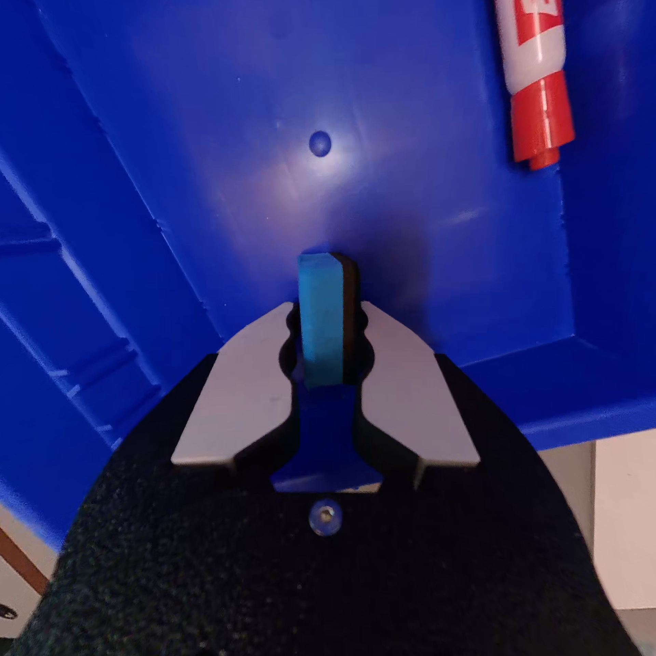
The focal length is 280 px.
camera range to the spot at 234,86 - 0.117 metres.
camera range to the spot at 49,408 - 0.084 metres.
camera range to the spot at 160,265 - 0.136 metres.
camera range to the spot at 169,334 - 0.130 metres.
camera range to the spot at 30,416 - 0.080 metres.
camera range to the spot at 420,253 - 0.135 metres.
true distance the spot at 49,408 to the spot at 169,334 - 0.052 metres.
